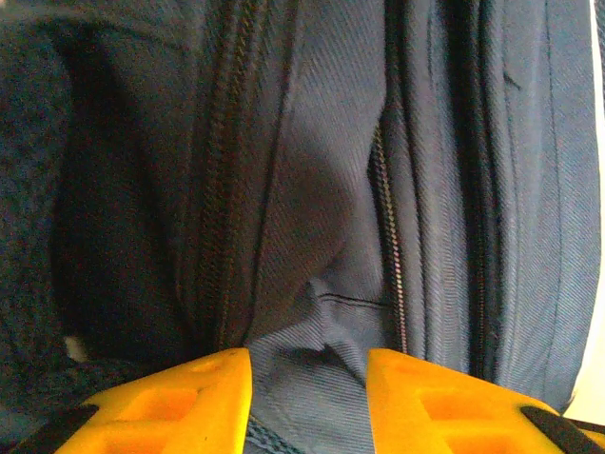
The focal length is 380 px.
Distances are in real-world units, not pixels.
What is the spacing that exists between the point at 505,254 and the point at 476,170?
0.091ft

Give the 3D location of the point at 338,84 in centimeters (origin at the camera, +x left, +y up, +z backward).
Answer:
(-0.8, 3.1, -8.1)

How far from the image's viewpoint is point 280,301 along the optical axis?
0.091 meters

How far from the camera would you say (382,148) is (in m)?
0.094

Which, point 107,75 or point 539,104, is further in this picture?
point 539,104

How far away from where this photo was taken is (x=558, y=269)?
0.137m

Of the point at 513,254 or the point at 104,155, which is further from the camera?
the point at 513,254

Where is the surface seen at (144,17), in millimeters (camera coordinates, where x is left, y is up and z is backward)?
(31, 41, -73)

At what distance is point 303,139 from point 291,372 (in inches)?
2.36

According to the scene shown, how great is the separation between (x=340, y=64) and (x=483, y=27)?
0.155 ft

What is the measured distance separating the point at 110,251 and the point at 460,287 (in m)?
0.098

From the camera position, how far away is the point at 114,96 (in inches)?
3.08

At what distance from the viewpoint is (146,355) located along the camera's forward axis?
92mm

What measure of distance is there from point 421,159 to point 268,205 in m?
0.041

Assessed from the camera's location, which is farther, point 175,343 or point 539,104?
point 539,104

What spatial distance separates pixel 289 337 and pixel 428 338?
0.043 meters

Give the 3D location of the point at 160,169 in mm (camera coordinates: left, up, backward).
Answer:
(31, 13, -82)

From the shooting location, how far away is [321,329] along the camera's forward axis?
3.89 inches

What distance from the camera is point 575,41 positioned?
0.394 ft

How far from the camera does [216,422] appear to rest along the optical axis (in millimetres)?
63

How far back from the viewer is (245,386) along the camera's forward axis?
85 millimetres
